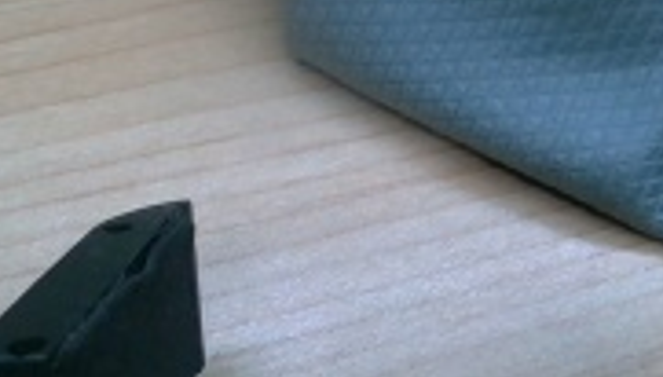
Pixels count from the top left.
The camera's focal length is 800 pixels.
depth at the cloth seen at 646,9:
11.7 centimeters
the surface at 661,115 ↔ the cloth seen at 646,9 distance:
1.7 centimeters
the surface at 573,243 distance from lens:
12.2 centimeters
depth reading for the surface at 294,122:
13.4 centimeters
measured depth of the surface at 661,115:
12.2 centimeters
